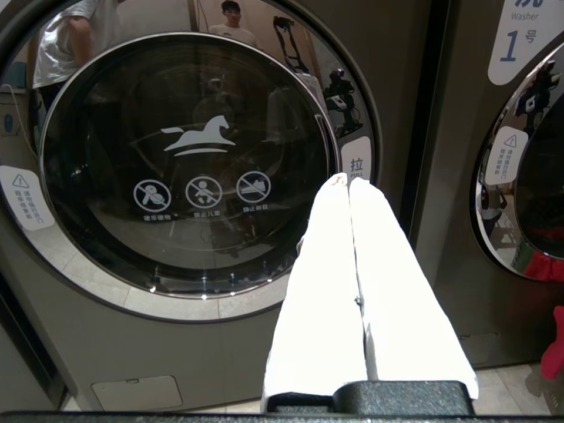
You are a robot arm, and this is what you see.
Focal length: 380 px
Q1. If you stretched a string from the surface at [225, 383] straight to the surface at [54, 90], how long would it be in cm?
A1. My estimate is 66.1 cm.

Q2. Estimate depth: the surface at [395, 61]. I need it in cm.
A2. Maybe 54.0 cm.

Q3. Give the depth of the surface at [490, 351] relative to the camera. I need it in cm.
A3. 89.4 cm, roughly.

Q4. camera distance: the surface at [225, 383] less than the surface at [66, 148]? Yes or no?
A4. No

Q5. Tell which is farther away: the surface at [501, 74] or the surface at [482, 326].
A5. The farther one is the surface at [482, 326].

